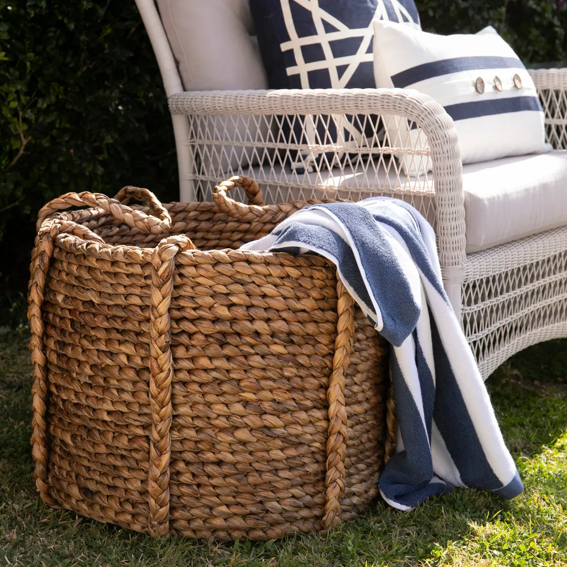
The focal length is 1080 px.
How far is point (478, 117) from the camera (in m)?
2.209
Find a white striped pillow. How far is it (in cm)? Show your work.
Location: (459, 91)
Edge pixels: (375, 40), (549, 147)
Apparent size = √((549 - 375)² + (147 - 40)²) = 204 px
Physical size ≈ 41.8 cm
Depth = focal length · physical size / apparent size = 1080 · 41.8 / 204 = 221.3 cm
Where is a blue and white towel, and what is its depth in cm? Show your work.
Location: (416, 342)
Edge pixels: (346, 204), (476, 487)
Apparent size = √((476 - 346)² + (487 - 204)²) = 311 px
Physical size ≈ 50.9 cm
Depth = focal length · physical size / apparent size = 1080 · 50.9 / 311 = 176.8 cm
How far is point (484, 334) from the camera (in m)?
2.043
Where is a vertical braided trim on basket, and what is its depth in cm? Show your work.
Location: (161, 381)
Edge pixels: (157, 535), (166, 238)
Apparent size = √((166 - 157)² + (535 - 238)²) = 297 px
Physical size ≈ 44.9 cm
Depth = focal length · physical size / apparent size = 1080 · 44.9 / 297 = 163.3 cm
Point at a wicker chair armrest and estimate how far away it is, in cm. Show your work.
Location: (361, 105)
Edge pixels: (175, 93), (461, 177)
Apparent size = √((461 - 175)² + (177 - 93)²) = 298 px
Physical size ≈ 52.9 cm
Depth = focal length · physical size / apparent size = 1080 · 52.9 / 298 = 191.7 cm
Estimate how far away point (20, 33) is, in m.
2.510
